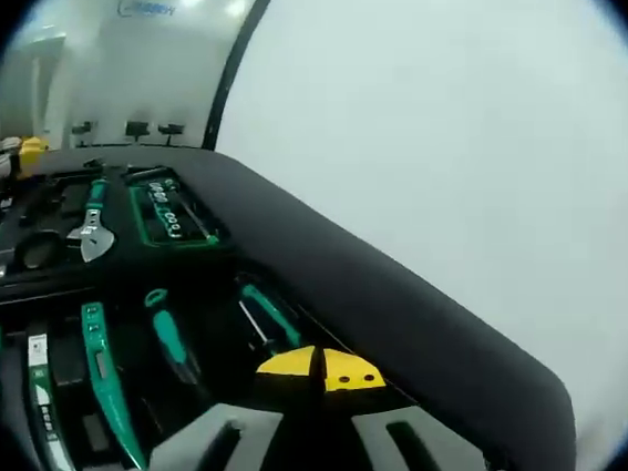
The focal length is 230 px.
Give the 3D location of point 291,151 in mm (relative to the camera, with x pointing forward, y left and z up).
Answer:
(558, 56, 210)

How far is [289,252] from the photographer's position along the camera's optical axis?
0.236 m

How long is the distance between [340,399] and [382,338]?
105 mm

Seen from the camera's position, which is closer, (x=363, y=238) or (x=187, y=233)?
(x=187, y=233)

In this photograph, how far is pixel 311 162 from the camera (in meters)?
0.517

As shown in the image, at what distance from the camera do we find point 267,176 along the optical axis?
2.049ft

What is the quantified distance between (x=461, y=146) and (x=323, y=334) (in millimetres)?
347

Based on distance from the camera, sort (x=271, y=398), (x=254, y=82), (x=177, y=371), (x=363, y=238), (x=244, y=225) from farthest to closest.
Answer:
(x=254, y=82) > (x=363, y=238) > (x=244, y=225) > (x=177, y=371) > (x=271, y=398)

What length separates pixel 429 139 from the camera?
33.9cm

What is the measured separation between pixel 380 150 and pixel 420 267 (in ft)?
0.734

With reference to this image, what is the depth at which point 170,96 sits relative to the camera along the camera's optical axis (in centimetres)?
63.6

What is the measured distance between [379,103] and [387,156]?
0.115 metres

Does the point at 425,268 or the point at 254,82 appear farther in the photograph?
the point at 254,82

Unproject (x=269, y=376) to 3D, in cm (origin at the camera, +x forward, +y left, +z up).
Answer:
(7.7, 1.7, -5.4)

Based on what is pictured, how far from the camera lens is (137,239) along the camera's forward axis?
15.6cm

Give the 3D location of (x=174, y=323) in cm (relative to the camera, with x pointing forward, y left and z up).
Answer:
(11.1, 8.1, -5.0)

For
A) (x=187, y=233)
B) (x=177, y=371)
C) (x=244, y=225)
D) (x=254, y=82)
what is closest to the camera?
(x=177, y=371)

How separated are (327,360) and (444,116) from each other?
1.316ft

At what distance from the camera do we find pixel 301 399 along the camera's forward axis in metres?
0.063

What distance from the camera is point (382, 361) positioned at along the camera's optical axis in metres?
0.137

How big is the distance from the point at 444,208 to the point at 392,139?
0.515 feet

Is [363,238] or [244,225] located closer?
[244,225]

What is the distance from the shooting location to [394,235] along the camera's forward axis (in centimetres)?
39.6
